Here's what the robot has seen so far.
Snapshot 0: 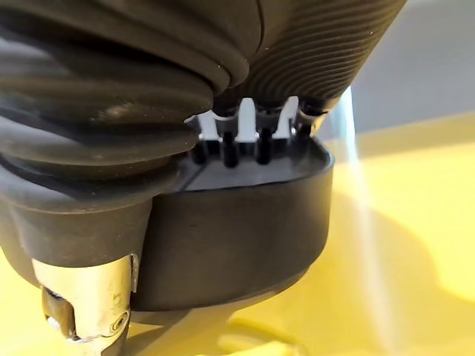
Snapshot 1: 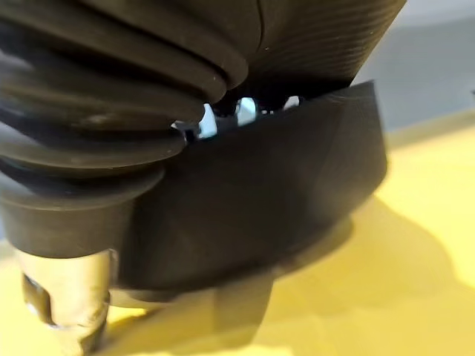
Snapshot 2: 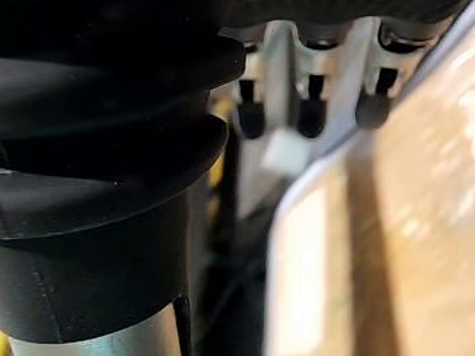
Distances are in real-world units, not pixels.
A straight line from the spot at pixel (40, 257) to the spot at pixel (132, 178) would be 0.023 m long.
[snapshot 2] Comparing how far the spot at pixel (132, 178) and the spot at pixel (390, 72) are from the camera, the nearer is the spot at pixel (132, 178).
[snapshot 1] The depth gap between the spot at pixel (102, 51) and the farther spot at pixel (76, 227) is 0.024 m.
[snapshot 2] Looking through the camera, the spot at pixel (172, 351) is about 0.087 m away.
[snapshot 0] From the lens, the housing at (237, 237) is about 0.094 m away.
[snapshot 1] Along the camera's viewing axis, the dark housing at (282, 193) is 0.092 m out.
